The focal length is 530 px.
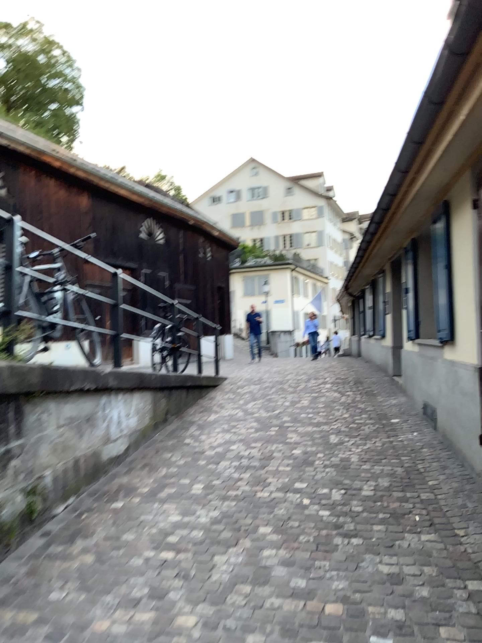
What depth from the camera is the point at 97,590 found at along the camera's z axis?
2.68m

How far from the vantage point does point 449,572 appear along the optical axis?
2.78 metres

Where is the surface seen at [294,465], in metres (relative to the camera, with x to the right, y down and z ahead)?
(0.46, 1.29, 4.61)

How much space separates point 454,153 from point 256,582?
3061 mm

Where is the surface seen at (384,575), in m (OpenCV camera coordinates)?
(0.74, 1.34, 2.76)

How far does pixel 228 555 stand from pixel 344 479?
146 cm

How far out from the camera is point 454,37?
8.66 feet

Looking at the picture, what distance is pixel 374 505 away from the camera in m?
3.66

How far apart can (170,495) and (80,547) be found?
941mm

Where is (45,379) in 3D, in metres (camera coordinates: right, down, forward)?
(-1.30, 0.43, 3.56)

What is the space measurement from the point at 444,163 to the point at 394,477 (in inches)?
95.9

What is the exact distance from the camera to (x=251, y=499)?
382 centimetres

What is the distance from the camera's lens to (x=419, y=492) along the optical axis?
3.86 m

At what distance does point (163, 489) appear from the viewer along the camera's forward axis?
13.4ft

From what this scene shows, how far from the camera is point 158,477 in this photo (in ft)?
14.4

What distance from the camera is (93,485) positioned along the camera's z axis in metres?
4.26
